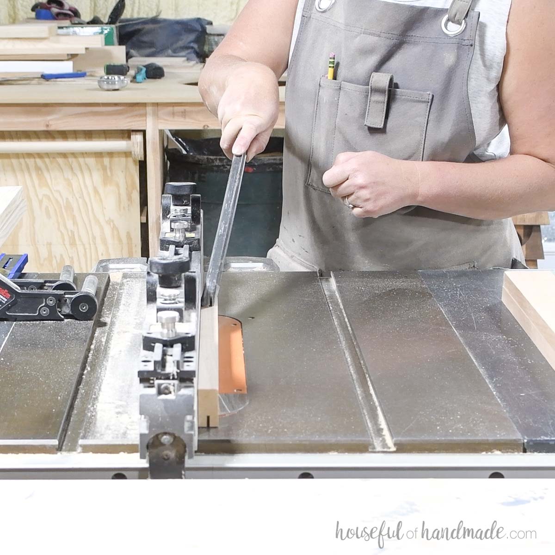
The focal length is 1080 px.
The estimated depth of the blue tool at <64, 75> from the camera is 3.08 m.
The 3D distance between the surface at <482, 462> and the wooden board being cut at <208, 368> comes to 0.42 m.
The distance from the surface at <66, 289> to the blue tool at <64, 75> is 1.42 m.
